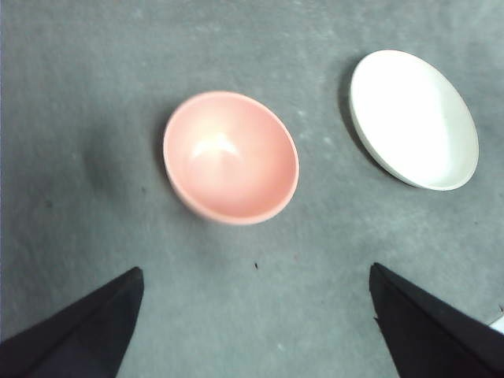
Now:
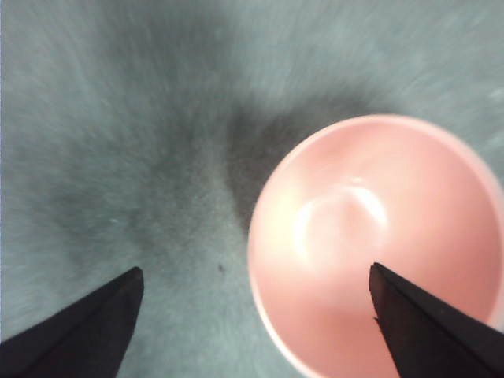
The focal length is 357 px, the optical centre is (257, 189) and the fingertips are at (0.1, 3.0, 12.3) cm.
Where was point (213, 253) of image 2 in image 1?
[138, 181]
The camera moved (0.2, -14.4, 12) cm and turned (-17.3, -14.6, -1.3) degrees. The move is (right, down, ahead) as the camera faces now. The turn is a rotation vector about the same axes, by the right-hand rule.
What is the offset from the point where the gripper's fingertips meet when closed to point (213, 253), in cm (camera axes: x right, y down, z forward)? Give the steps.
Match in image 1: (138, 181)
Lens distortion: small
Without the rotation = (138, 181) rotated by (17.3, 14.6, 1.3) degrees = (231, 70)
Parallax in y = 70 - 253 = -183 px
Pixels from centre = 70 - 189 = -119 px
Depth = (focal length × move down - pixels from centre × move ahead) / parallax = (357 × (-14.4) - (-119) × 12) / (-183) = (-5140.8 - (-1428)) / (-183) = -3712.8 / (-183) = 20.3 cm
Right of the camera = (x - centre x) × depth / focal length = (213 - 257) × 20.3 / 357 = -2.5 cm
Down from the camera = (y - centre y) × depth / focal length = (253 - 189) × 20.3 / 357 = 3.6 cm
From the fingertips = (right, down, depth) - fingertips = (-2.5, 3.6, 20.3) - (0.1, 3.0, 12.3) = (-2.6, 0.6, 8.0) cm
Between the fingers? no
